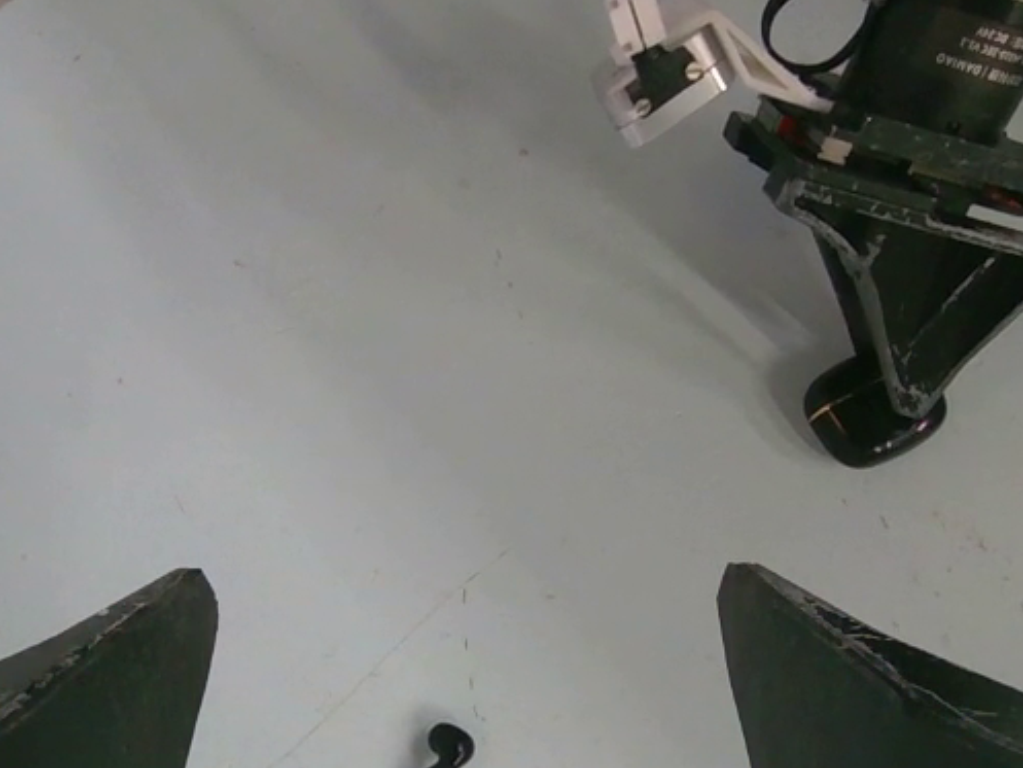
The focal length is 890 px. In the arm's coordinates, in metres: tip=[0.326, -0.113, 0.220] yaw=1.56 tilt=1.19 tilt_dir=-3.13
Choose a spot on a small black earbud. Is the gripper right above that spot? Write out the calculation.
Small black earbud: at (451, 742)
Going straight down, the gripper lands at: (500, 690)
Offset right in the image ≈ -0.018 m
Offset up in the image ≈ -0.020 m
Image right, in the arm's axes = (cos(yaw), sin(yaw)) = (cos(1.56), sin(1.56)) = (0.011, 1.000)
Image up, in the arm's axes = (-sin(yaw), cos(yaw)) = (-1.000, 0.011)
Move = offset right × image right + offset up × image up = -0.018 × (0.011, 1.000) + (-0.020) × (-1.000, 0.011) = (0.020, -0.018) m
Goal = tip + move = (0.326, -0.113) + (0.020, -0.018) = (0.346, -0.131) m
Distance to move = √(0.020² + (-0.018)²) = 0.027 m
Lined up (within 0.02 m)? 0.027 ≥ 0.02, so no
